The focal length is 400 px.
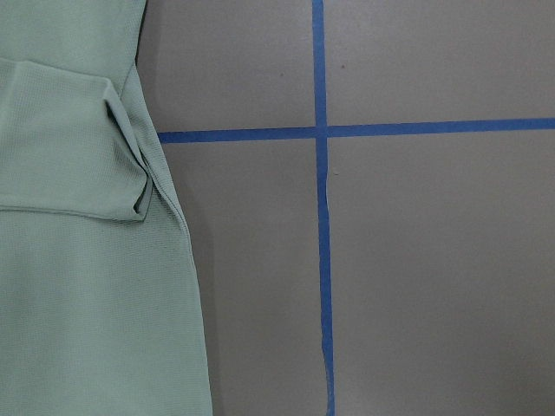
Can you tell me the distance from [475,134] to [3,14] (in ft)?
1.428

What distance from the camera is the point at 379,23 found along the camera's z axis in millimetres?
357

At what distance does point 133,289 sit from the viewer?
0.357m

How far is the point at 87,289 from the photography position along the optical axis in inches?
14.01

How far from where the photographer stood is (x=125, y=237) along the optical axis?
357 mm

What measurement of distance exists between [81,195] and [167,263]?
0.322 ft

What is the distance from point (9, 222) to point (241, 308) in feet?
0.723

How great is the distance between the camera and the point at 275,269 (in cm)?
35.7

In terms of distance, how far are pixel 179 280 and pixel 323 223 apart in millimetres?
138

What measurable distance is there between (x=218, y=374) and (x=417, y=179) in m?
0.248

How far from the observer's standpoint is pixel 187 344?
0.356m

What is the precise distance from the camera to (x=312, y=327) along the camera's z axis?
35.7 cm

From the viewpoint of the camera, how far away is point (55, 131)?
1.169 feet

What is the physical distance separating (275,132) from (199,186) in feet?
0.274

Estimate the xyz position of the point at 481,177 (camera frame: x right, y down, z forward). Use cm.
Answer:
(18.1, -2.6, 35.7)

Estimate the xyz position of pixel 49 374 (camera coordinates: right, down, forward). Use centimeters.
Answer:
(-20.3, 15.0, 35.5)

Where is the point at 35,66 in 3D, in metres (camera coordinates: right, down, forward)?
(-0.216, -0.125, 0.356)

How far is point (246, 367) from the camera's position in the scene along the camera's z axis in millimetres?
357
